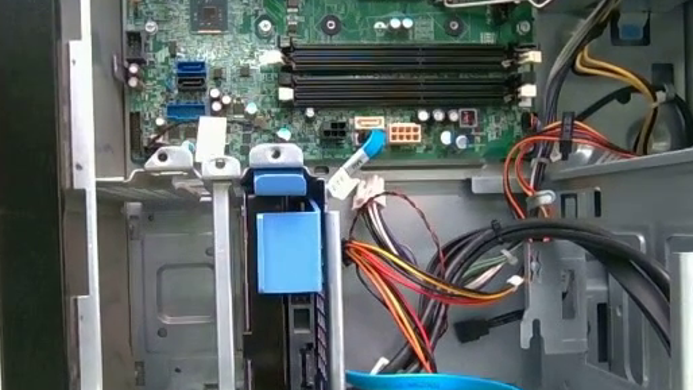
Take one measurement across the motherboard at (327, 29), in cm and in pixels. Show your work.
True size ≈ 24.2 cm
Endpoints: (126, 29), (531, 29)
Size in the image = 531 - 126 = 405 px
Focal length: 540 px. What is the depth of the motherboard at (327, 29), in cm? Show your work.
Distance = focal length * true size / size in the image = 540 * 24.2 / 405 = 32.3 cm
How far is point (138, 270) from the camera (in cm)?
32.0
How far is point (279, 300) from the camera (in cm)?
17.6
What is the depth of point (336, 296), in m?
0.184
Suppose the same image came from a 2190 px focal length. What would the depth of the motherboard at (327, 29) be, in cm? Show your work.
Distance = focal length * true size / size in the image = 2190 * 24.2 / 405 = 130.9 cm
